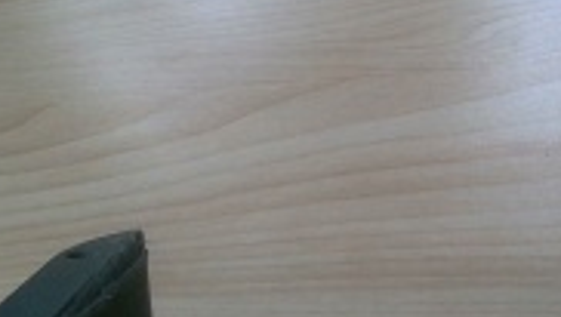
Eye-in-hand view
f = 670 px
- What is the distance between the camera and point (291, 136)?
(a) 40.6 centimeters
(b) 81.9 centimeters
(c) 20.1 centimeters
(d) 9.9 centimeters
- (c) 20.1 centimeters
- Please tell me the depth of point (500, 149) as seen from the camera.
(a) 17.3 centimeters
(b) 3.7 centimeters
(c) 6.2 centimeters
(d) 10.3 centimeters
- (a) 17.3 centimeters
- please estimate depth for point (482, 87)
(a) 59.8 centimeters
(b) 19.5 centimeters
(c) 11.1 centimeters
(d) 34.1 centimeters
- (b) 19.5 centimeters
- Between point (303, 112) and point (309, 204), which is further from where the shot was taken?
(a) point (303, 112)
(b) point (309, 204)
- (a) point (303, 112)
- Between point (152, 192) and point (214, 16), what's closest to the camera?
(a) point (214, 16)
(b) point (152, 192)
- (b) point (152, 192)
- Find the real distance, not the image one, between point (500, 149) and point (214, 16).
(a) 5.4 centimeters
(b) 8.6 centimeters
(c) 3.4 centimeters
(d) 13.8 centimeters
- (d) 13.8 centimeters
